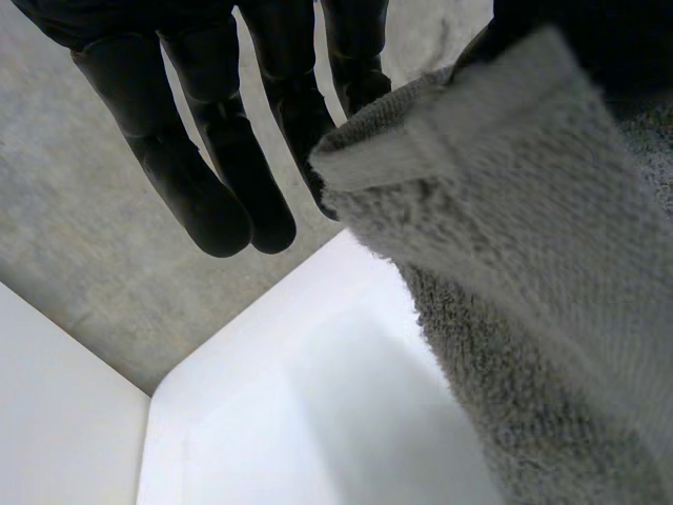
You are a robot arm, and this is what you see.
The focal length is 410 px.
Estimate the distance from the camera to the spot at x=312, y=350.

42.5 cm

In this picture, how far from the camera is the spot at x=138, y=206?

52.7 cm

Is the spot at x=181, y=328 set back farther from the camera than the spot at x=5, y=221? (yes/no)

Yes

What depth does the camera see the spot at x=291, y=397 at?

38.8 cm

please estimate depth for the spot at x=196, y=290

58.2 cm

